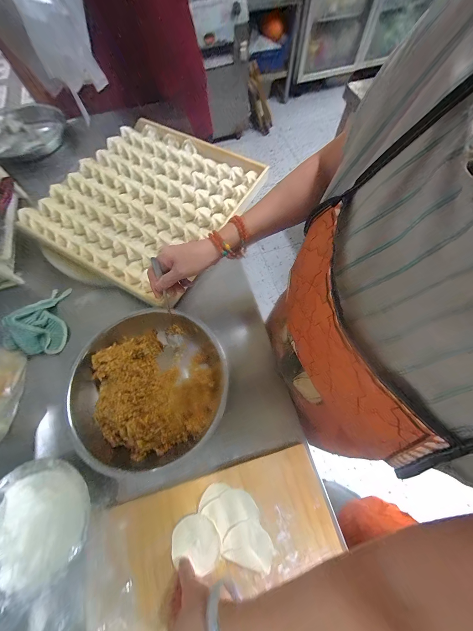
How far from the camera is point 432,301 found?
6.09 inches

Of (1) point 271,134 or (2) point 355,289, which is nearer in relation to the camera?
(2) point 355,289

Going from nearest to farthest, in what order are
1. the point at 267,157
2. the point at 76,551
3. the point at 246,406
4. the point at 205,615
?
the point at 205,615 → the point at 76,551 → the point at 246,406 → the point at 267,157

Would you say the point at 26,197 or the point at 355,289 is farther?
the point at 26,197

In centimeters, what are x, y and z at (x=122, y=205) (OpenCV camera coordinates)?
(-29.8, -28.9, 59.4)

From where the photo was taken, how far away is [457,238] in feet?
0.479

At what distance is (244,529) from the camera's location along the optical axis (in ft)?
1.239

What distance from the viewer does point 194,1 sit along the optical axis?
4.283ft

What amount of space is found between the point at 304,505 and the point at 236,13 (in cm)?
266.9

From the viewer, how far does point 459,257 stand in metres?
0.145

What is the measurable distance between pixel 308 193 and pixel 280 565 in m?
0.590

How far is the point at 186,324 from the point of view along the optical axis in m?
0.469

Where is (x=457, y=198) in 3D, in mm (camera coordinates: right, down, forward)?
(140, -75, 144)

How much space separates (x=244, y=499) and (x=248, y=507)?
1.2cm

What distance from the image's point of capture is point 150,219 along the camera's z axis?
0.594 metres

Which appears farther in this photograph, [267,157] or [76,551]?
[267,157]

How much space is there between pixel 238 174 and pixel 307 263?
1.763ft

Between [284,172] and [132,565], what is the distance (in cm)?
241.0

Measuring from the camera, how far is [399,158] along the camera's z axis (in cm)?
17.2

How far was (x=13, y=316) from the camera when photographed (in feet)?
1.587

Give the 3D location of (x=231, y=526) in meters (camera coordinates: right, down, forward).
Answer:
(-0.008, 0.351, 0.378)

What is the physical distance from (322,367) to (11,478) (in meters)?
0.557

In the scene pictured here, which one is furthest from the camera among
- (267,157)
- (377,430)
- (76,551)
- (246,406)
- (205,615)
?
(267,157)
